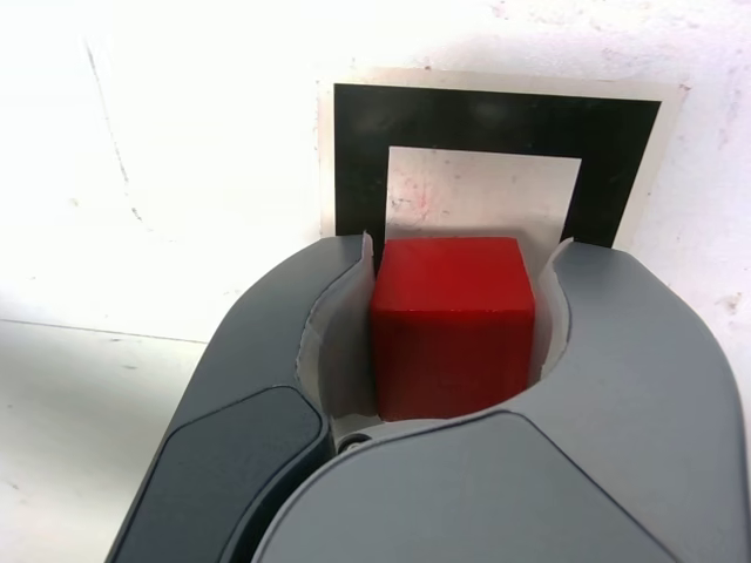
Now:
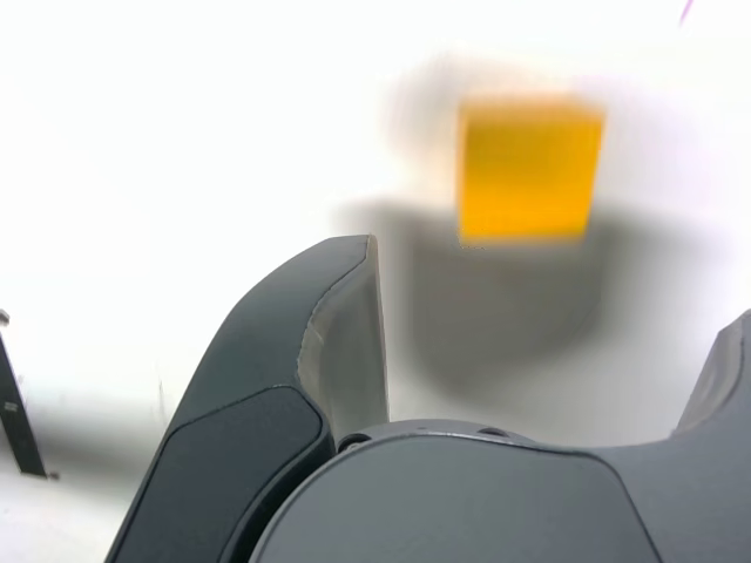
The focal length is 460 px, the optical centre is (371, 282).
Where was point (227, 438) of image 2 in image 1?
on the gripper
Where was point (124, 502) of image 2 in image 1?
[95, 343]
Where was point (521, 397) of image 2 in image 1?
out of view
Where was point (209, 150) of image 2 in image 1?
out of view
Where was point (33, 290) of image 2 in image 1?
out of view
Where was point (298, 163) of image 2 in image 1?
out of view
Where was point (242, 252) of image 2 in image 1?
out of view
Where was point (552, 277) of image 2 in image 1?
out of view
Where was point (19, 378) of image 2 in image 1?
out of view
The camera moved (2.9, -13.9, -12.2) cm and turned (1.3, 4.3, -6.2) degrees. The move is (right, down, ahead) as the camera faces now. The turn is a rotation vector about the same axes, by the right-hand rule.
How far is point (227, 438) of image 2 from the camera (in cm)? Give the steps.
In image 1: it moves with the camera, so can't triangulate
Depth by eye ≈ 6.8 cm
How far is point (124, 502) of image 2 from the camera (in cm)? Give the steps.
In image 1: (95, 343)
Lens distortion: small
With the camera's turn undone = (95, 343) rotated by (-1.3, -4.3, 6.2) degrees = (39, 323)
Disparity in y = 323 - 502 = -179 px
Pixels from centre = 323 - 282 = 41 px
Depth = (focal length × move down - pixels from centre × move ahead) / disparity = (460 × (-13.9) - 41 × (-12.2)) / (-179) = (-6394 - (-500.2)) / (-179) = -5893.8 / (-179) = 32.9 cm
